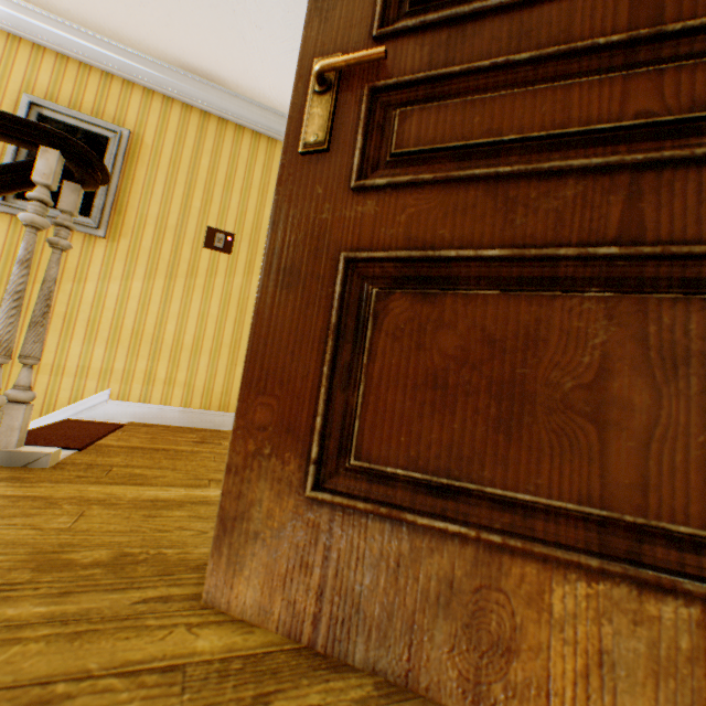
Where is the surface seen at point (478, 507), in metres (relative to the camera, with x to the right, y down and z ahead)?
(0.20, 0.25, 0.57)

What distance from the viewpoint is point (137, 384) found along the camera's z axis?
119 inches

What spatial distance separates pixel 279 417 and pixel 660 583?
627mm

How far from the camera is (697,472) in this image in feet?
1.55

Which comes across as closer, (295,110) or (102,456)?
(295,110)

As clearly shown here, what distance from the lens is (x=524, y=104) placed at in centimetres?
64

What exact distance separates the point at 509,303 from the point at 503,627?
50 centimetres

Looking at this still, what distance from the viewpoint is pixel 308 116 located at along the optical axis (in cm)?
80

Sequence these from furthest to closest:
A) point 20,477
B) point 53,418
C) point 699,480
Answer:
point 53,418 > point 20,477 > point 699,480

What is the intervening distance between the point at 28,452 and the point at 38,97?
124 inches

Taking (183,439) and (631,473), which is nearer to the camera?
(631,473)

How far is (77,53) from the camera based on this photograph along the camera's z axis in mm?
2988

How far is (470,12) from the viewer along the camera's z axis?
2.31 feet

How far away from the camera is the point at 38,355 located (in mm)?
1458

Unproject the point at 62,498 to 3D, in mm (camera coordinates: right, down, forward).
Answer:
(-926, 462, 1124)

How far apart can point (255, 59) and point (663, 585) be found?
4.03m

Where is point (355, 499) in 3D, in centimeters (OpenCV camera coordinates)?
(0, 26, 63)

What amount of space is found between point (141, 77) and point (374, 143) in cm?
370

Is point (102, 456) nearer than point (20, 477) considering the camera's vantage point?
No

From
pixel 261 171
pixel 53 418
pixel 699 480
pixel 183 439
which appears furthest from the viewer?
pixel 261 171

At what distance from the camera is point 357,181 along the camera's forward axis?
73 centimetres

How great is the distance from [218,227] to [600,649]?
3.68 meters

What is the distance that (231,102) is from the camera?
342 centimetres
